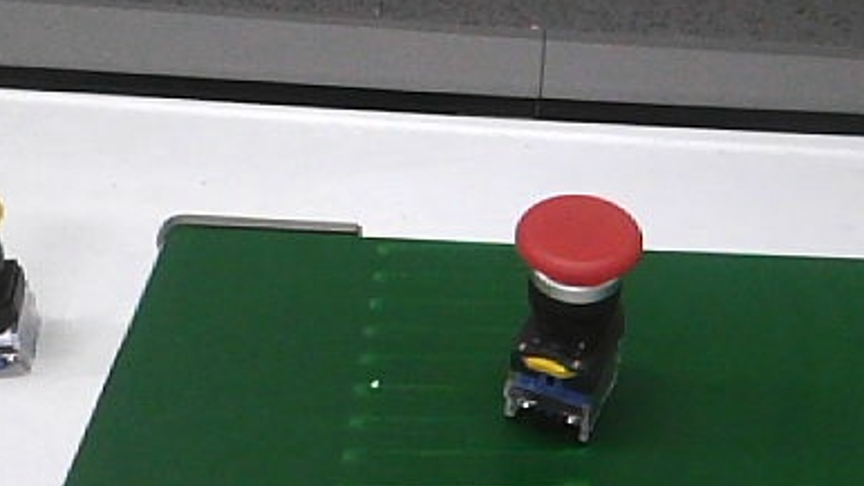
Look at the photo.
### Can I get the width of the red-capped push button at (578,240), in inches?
1.5in

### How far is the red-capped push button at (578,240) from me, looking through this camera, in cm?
32.2cm

